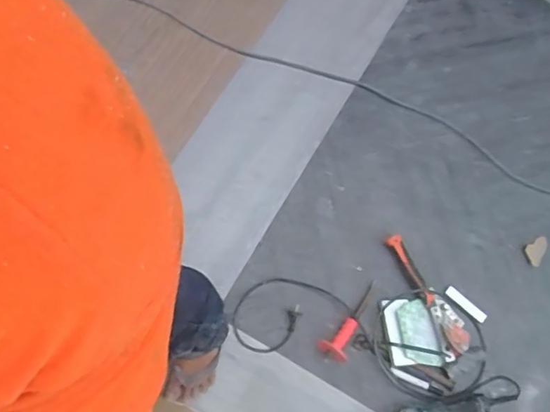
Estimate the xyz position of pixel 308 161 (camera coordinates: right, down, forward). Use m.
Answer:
(0.093, -0.121, 1.487)

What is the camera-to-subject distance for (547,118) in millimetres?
1476

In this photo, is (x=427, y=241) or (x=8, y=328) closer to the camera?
(x=8, y=328)

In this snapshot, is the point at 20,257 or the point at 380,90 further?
the point at 380,90

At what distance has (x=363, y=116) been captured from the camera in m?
1.509

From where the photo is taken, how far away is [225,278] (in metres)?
1.373

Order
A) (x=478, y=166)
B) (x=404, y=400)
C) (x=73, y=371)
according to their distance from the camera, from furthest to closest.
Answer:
(x=478, y=166)
(x=404, y=400)
(x=73, y=371)

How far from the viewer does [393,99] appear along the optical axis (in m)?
1.545

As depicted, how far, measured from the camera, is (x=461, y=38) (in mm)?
1576

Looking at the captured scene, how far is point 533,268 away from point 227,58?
3.342 ft

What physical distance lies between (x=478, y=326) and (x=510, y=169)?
0.435 meters

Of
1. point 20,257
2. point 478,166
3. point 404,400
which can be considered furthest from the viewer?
point 478,166

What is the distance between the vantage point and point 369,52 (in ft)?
5.480

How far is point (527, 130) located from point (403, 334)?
0.676m

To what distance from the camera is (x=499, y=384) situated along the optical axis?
4.202 ft

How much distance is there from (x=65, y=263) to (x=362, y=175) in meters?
1.325

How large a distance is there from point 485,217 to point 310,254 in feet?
1.540

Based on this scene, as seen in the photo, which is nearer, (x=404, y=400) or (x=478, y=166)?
(x=404, y=400)

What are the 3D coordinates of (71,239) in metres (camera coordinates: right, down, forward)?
(-0.059, 0.010, 0.161)

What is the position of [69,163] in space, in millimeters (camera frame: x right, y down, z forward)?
(-59, -12, 159)

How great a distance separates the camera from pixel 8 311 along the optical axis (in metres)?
0.162

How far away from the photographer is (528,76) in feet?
4.979

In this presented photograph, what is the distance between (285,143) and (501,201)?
59.6 cm
